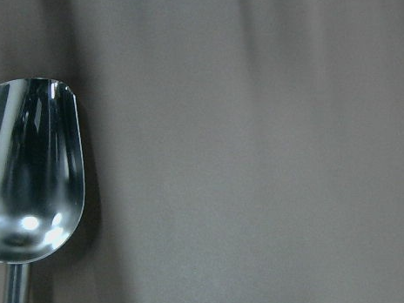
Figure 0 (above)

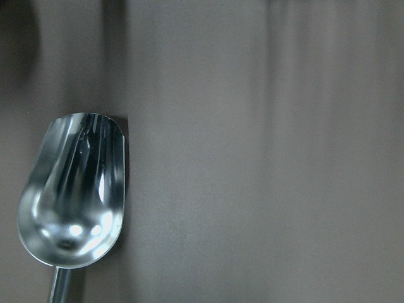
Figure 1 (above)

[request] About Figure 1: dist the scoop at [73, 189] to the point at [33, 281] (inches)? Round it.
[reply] That's roughly 5in.
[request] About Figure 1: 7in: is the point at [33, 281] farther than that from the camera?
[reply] Yes
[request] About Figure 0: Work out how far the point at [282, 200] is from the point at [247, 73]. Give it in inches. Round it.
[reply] Straight line: 5in.
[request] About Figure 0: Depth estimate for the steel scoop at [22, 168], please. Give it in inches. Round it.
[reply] Approximately 13in.
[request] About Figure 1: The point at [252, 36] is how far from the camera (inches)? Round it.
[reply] 12in, roughly.
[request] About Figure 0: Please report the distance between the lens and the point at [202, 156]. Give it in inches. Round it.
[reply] The point at [202, 156] sits about 14in away.
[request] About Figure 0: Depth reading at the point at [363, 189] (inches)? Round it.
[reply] The depth is 15in.
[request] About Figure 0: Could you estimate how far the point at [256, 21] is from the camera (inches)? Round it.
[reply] It's 14in away.
